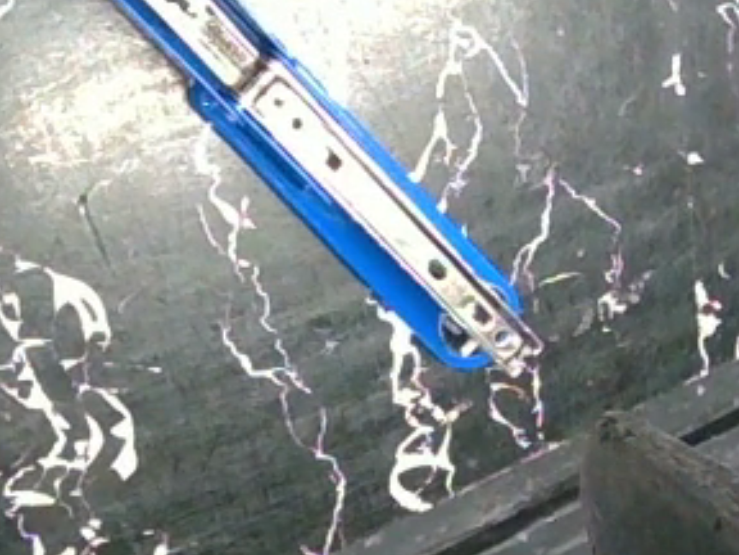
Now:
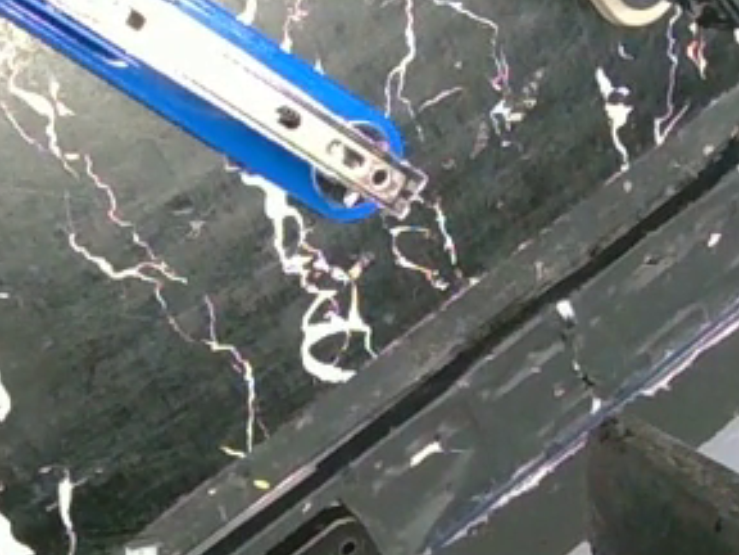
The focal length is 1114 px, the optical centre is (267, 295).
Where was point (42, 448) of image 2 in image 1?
[150, 512]
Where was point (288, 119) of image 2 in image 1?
[436, 270]
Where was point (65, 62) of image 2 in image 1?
[260, 185]
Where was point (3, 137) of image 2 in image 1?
[193, 236]
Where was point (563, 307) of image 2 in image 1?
hidden
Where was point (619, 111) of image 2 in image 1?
[709, 322]
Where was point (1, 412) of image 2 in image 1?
[125, 472]
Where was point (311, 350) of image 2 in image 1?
[399, 477]
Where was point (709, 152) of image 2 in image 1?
out of view
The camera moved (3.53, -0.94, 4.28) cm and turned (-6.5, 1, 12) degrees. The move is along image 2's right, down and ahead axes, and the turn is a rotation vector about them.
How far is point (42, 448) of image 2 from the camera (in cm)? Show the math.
Same point in image 1: (150, 512)
Lens distortion: small
Corrected for the turn = (150, 512) rotated by (6.5, -1, -12) degrees = (166, 405)
Shift in x = 166 - 42 = 124 px
Pixels from centre = 166 - 267 = -101 px
Depth = (focal length × move right - pixels from centre × move ahead) / shift = (1114 × 3.53 - (-101) × 4.28) / 124 = (3932.42 - (-432.28)) / 124 = 4364.7 / 124 = 35.2 cm
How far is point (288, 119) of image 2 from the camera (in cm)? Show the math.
Same point in image 1: (436, 270)
Lens distortion: small
Corrected for the turn = (436, 270) rotated by (6.5, -1, -12) degrees = (396, 111)
Shift in x = 396 - 288 = 108 px
Pixels from centre = 396 - 267 = 129 px
Depth = (focal length × move right - pixels from centre × move ahead) / shift = (1114 × 3.53 - 129 × 4.28) / 108 = (3932.42 - 552.12) / 108 = 3380.3 / 108 = 31.3 cm
